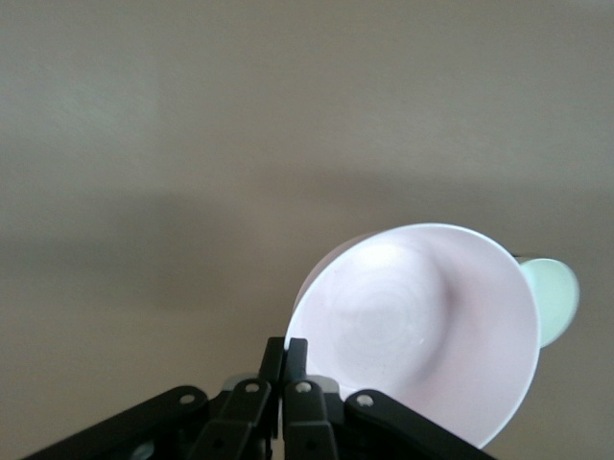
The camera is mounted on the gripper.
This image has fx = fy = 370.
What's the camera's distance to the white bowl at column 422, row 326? ~0.19 metres
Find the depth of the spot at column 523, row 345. ~0.16 metres
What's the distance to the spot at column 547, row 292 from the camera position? ~0.43 metres
